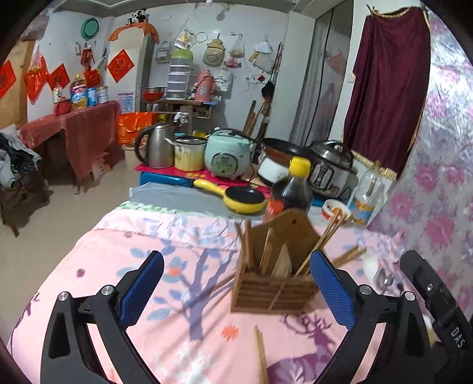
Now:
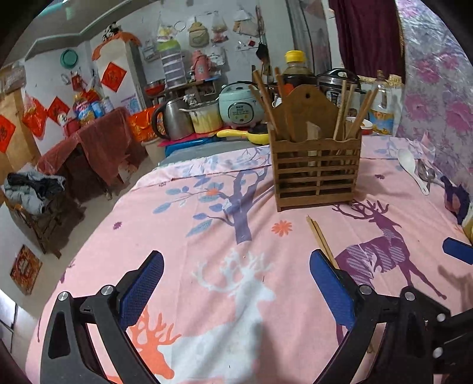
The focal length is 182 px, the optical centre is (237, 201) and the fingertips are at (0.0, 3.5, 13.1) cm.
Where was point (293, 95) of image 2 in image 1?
[280, 218]
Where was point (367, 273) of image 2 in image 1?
[290, 382]
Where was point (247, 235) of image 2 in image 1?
[199, 335]
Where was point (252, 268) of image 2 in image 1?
[200, 364]
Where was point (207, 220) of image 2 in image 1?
[165, 308]
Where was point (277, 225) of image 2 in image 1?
[226, 329]
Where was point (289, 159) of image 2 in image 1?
[252, 285]
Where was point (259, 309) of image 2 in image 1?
out of view
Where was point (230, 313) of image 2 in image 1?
out of view
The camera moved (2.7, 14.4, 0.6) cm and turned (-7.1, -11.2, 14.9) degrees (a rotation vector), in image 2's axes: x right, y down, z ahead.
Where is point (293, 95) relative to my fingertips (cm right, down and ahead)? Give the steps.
In image 1: (280, 218)
Lens distortion: too large to triangulate
Estimated depth ≈ 25.1 cm
Right of the camera ≈ 9.1 cm
Down from the camera ≈ -17.3 cm
Offset = (right, down, depth) − fingertips = (9.1, -17.3, 25.1) − (0.0, 3.5, 13.1) = (9.1, -20.8, 12.0) cm
If I closed now, would that point be between the fingertips? no
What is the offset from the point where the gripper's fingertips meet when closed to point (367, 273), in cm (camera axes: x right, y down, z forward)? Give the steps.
In image 1: (290, 382)
Lens distortion: too large to triangulate
Estimated depth ≈ 16.8 cm
Right of the camera ≈ 16.0 cm
Down from the camera ≈ 8.9 cm
Offset = (right, down, depth) − fingertips = (16.0, 8.9, 16.8) − (0.0, 3.5, 13.1) = (16.0, 5.4, 3.7) cm
If I closed now, would that point be between the fingertips? no
